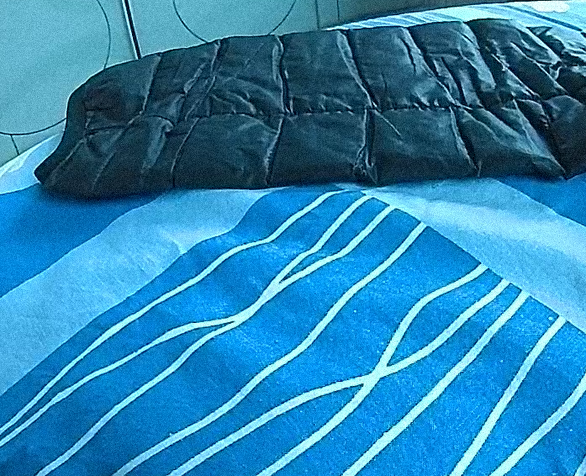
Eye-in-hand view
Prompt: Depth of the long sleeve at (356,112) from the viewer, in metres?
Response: 0.228

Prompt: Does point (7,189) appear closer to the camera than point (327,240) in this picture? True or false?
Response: False

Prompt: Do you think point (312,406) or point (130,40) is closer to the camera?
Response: point (312,406)

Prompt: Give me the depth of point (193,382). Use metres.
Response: 0.139

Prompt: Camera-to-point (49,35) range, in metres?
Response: 1.398

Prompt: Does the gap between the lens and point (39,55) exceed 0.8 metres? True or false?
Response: True

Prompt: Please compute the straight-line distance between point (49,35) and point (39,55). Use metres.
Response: 0.068

